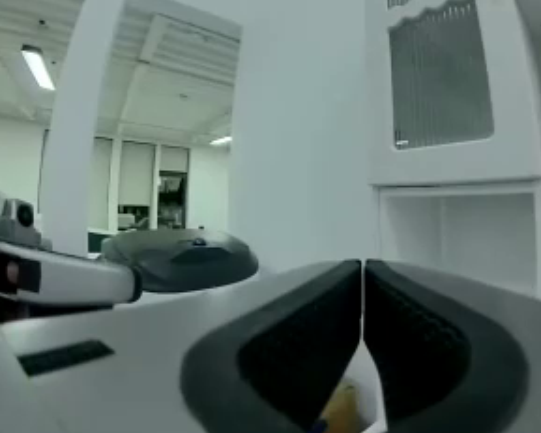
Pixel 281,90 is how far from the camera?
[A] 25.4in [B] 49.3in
B
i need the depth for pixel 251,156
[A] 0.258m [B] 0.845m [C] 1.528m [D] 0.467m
C
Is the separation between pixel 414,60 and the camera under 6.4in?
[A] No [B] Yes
A
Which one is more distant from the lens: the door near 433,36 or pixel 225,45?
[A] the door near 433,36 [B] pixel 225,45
B
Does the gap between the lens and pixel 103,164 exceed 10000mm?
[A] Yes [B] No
B
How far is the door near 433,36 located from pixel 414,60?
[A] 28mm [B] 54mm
B
